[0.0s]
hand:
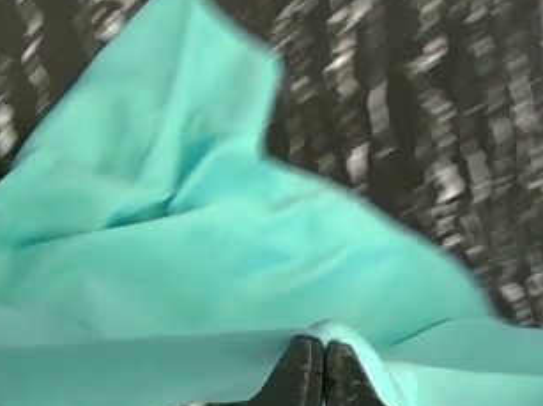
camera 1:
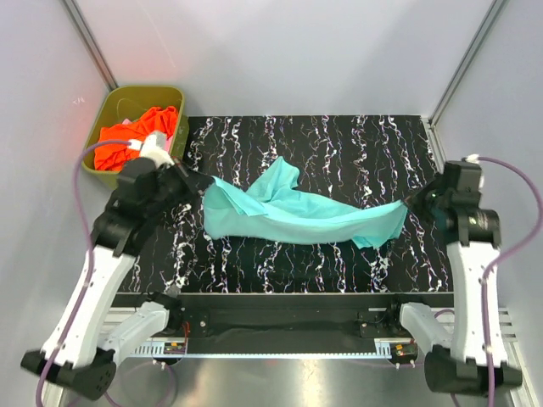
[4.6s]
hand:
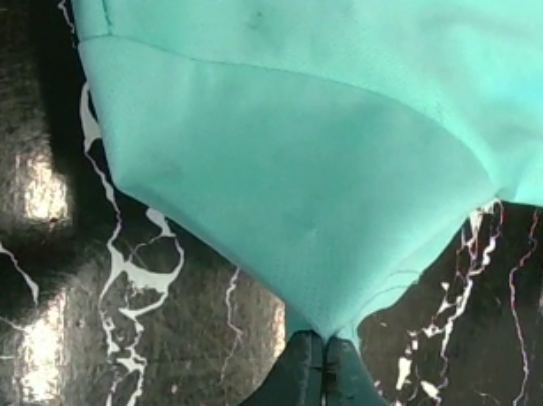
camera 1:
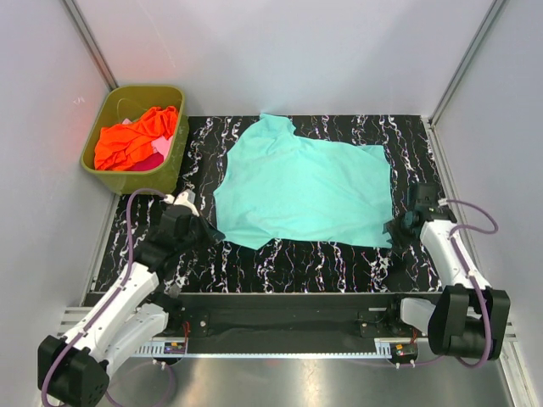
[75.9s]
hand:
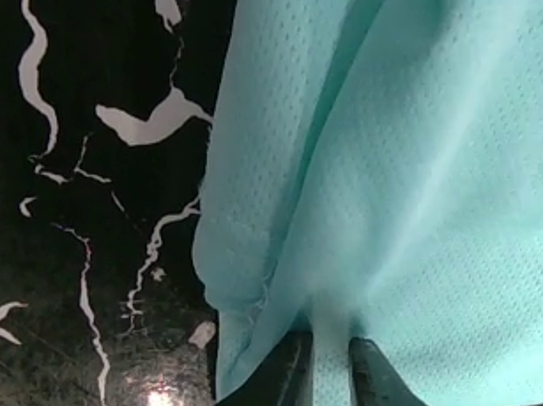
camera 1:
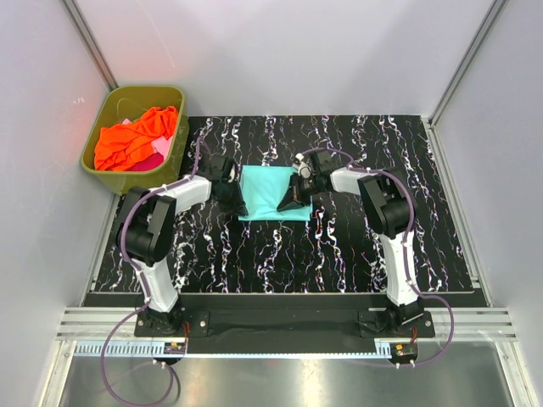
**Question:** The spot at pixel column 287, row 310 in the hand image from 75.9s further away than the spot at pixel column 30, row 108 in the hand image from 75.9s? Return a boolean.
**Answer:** True

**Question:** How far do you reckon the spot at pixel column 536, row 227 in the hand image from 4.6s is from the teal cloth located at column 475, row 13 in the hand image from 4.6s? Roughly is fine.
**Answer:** 108 mm

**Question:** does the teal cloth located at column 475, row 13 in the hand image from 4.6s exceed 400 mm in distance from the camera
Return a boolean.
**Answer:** False

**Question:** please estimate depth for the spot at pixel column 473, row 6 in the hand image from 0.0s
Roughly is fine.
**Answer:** 808 mm

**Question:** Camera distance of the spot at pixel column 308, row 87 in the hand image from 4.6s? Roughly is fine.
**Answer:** 253 mm

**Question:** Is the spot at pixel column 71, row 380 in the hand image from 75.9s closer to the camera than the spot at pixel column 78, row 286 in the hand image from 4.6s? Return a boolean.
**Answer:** True

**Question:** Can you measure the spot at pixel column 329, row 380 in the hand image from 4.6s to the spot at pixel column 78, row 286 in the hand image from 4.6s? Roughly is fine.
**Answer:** 131 mm

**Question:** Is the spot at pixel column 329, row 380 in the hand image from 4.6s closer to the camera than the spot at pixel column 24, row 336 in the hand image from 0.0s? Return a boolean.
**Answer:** True

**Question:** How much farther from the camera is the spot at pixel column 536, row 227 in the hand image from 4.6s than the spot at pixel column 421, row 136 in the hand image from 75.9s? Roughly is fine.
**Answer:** 213 mm

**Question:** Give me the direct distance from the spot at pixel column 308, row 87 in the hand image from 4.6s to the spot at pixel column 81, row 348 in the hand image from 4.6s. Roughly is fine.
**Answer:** 119 mm

